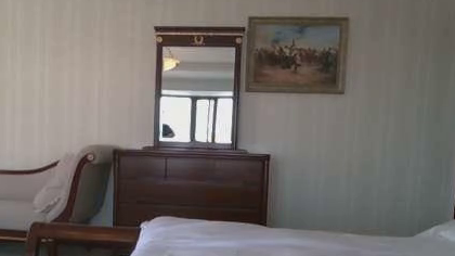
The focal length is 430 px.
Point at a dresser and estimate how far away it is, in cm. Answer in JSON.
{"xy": [218, 186], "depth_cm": 311.7}
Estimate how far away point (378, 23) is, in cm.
339.7
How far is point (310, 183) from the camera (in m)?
3.54
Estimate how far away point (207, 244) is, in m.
1.28
